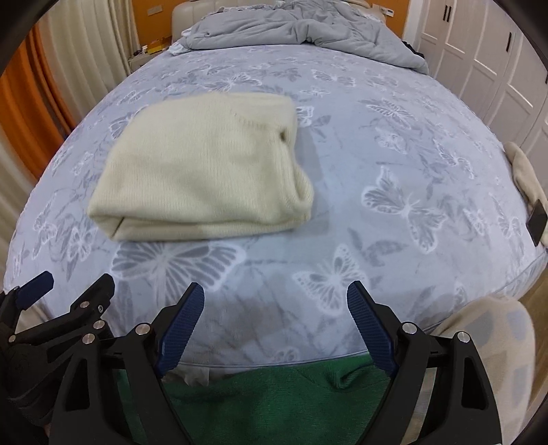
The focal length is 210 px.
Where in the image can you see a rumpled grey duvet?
(294, 27)

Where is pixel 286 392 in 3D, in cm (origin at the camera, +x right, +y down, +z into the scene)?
(1.0, 14.0, 14.3)

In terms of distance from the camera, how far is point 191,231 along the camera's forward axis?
201 mm

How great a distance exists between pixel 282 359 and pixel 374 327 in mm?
117

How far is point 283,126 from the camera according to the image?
18.3 centimetres

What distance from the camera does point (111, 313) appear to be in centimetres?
16.7

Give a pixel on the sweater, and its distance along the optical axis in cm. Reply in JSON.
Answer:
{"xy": [202, 170], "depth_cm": 18.1}

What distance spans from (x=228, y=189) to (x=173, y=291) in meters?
0.11

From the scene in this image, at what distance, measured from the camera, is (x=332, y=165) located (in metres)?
0.27

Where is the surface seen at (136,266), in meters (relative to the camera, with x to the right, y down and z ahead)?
(-0.151, 0.040, 0.193)

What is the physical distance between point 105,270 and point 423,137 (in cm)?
58.5

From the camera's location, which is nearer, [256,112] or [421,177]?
[256,112]

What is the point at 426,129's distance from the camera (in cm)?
35.6

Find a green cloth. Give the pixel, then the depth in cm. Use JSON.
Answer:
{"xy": [284, 401], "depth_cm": 13.9}

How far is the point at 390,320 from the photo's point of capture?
0.247 ft

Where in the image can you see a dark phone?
[536,223]

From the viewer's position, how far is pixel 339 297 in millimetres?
186

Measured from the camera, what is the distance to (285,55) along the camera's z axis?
604 mm

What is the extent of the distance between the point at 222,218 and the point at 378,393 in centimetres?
22.3

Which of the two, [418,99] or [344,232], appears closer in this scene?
[344,232]

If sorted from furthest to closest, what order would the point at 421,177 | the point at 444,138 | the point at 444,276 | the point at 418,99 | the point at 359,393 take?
the point at 418,99 → the point at 444,138 → the point at 421,177 → the point at 444,276 → the point at 359,393
